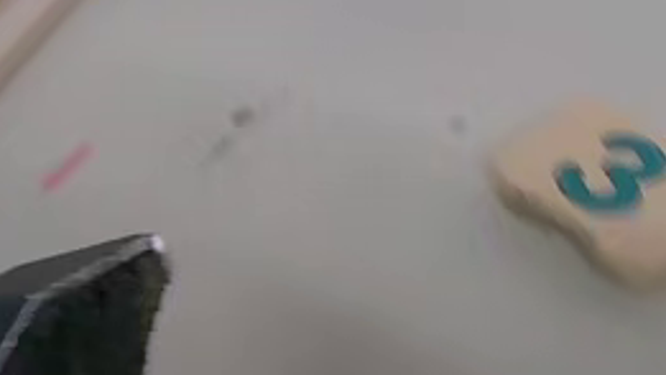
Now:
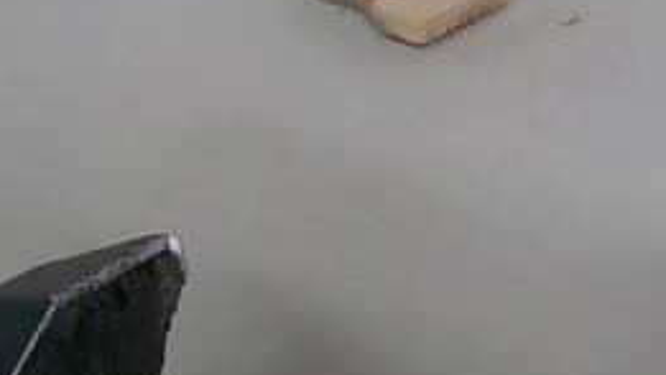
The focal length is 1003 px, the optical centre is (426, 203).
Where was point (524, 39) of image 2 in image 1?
out of view
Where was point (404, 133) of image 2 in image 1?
out of view
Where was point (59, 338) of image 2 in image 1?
on the gripper
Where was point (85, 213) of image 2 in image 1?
out of view
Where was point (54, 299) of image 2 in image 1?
on the gripper
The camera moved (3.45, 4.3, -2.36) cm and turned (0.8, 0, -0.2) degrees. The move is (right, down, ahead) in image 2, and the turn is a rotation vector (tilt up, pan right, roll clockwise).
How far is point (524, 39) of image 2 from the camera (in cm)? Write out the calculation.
Same point in image 1: out of view, so can't triangulate
Depth by eye: about 17.6 cm
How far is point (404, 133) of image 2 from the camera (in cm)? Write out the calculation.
Same point in image 1: out of view, so can't triangulate
Depth by eye: about 15.8 cm
